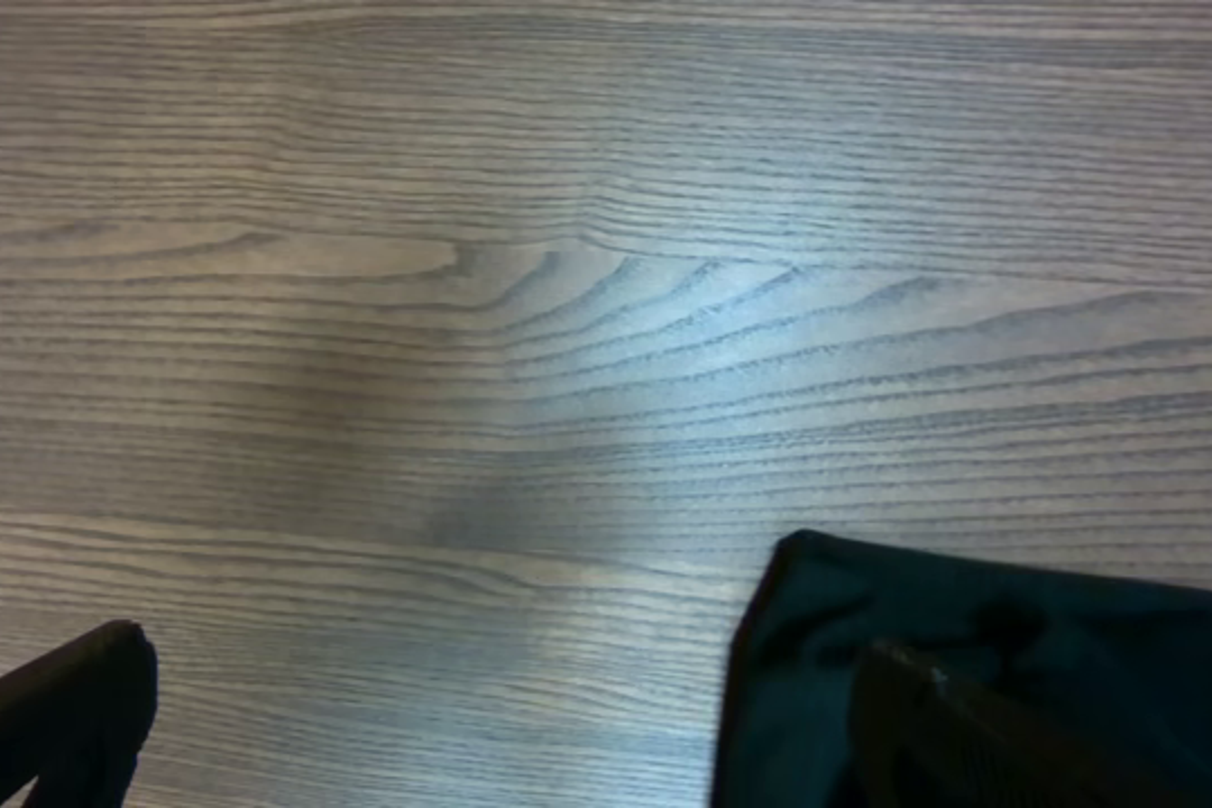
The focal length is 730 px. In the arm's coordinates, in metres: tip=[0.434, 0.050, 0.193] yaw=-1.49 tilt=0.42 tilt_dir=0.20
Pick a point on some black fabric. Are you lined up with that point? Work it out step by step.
Black fabric: pixel (1091, 647)
Spot straight below the gripper: (528, 470)
Offset right in the image ~ 0.221 m
Offset up in the image ~ -0.065 m
Image right, in the arm's axes = (cos(yaw), sin(yaw)) = (cos(-1.49), sin(-1.49)) = (0.081, -0.997)
Image up, in the arm's axes = (-sin(yaw), cos(yaw)) = (0.997, 0.081)
Move = offset right * image right + offset up * image up = 0.221 * (0.081, -0.997) + (-0.065) * (0.997, 0.081) = (-0.047, -0.226) m
New position = tip + move = (0.434, 0.050) + (-0.047, -0.226) = (0.387, -0.176) m
Length of the move = sqrt((-0.047)**2 + (-0.226)**2) = 0.231 m
Lined up (within 0.02 m)? 0.231 >= 0.02, so no
